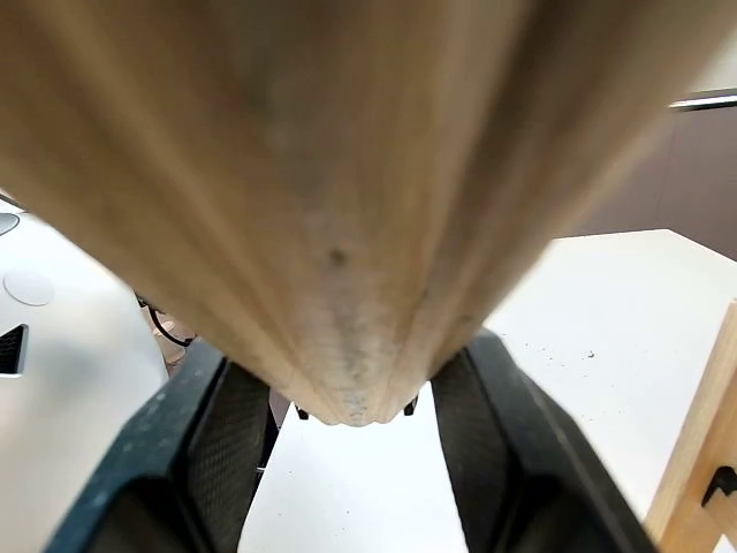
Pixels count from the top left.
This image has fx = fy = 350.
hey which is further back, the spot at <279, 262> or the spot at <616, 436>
The spot at <616, 436>

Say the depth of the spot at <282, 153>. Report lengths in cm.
4.0 cm

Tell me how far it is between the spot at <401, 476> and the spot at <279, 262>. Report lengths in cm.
37.4 cm

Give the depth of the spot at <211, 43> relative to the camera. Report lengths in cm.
3.4 cm

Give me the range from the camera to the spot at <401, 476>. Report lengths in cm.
36.6 cm

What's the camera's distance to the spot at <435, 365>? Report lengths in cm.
7.6 cm

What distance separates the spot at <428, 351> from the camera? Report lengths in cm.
6.9 cm

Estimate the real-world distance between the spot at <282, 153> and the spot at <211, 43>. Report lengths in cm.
1.2 cm

